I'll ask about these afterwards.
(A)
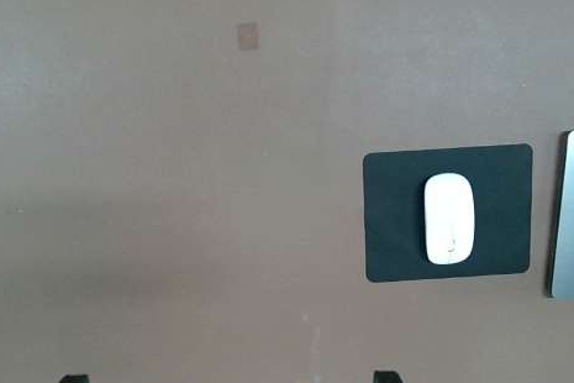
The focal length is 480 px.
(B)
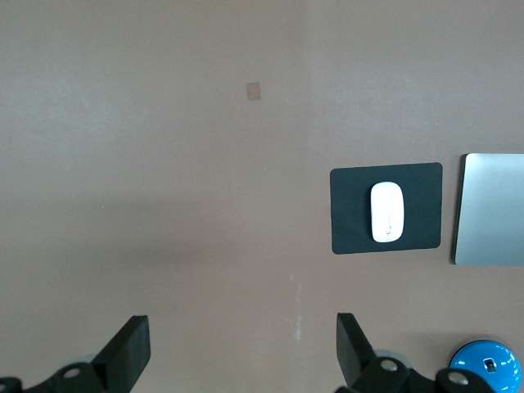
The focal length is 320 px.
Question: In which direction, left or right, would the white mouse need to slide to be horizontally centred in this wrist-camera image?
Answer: left

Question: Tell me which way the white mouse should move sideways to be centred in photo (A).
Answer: left

